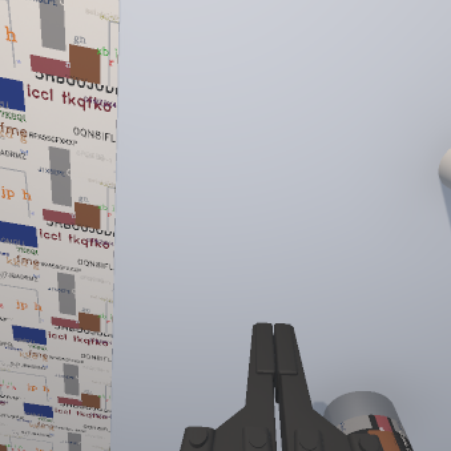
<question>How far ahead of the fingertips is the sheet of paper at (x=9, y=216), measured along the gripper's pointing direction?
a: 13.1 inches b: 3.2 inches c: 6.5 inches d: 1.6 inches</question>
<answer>d: 1.6 inches</answer>
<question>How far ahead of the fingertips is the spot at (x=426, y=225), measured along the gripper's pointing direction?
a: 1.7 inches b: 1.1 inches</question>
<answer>a: 1.7 inches</answer>
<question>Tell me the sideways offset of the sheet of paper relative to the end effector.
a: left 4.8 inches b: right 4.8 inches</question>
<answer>a: left 4.8 inches</answer>
